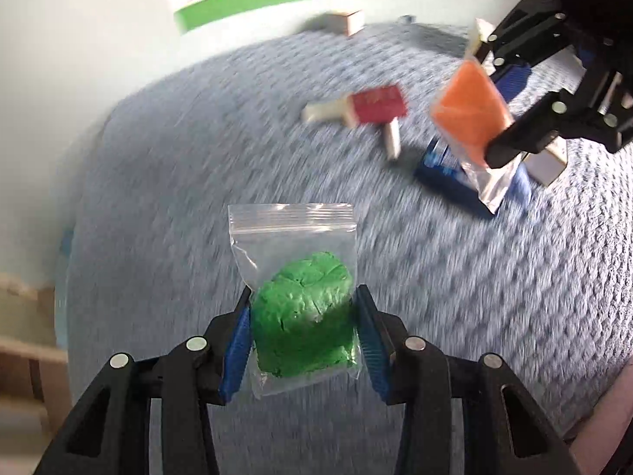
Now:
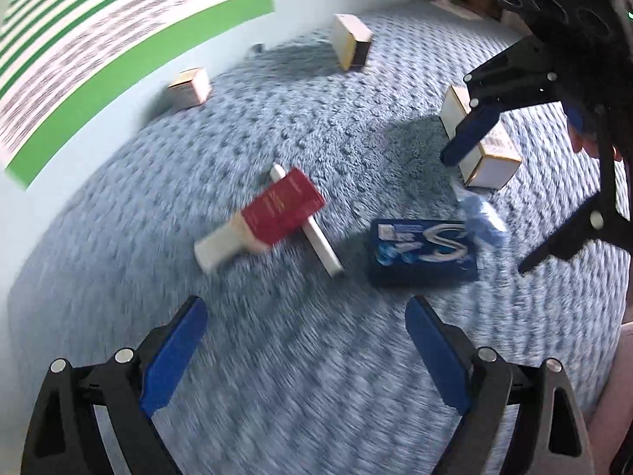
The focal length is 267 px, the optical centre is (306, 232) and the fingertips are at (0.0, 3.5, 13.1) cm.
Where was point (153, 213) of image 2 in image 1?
[283, 83]
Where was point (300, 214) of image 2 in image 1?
[387, 111]
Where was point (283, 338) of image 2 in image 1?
[334, 179]
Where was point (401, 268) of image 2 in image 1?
[437, 174]
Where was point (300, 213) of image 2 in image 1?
[387, 110]
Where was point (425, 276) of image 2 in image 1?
[453, 191]
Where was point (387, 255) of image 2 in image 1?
[432, 162]
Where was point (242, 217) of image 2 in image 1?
[348, 97]
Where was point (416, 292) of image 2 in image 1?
[443, 198]
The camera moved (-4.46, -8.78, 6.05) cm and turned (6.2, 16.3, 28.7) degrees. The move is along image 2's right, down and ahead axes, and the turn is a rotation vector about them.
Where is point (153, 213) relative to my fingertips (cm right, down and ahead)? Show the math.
Match in image 1: (283, 83)
Lens distortion: too large to triangulate
Depth ≈ 24.1 cm
Right of the camera ≈ -15.7 cm
Down from the camera ≈ -1.9 cm
From the fingertips = (right, down, depth) − fingertips = (-15.7, -1.9, 24.1) − (0.0, 3.5, 13.1) = (-15.7, -5.4, 11.0) cm
Between the fingers? no
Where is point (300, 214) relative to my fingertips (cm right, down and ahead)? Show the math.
Match in image 1: (387, 111)
Lens distortion: too large to triangulate
Depth ≈ 19.5 cm
Right of the camera = (x − centre x) × depth ÷ focal length = (300 − 306) × 19.5 ÷ 267 = -0.4 cm
Down from the camera = (y − centre y) × depth ÷ focal length = (214 − 232) × 19.5 ÷ 267 = -1.3 cm
From the fingertips = (right, down, depth) − fingertips = (-0.4, -1.3, 19.5) − (0.0, 3.5, 13.1) = (-0.4, -4.8, 6.4) cm
Between the fingers? no
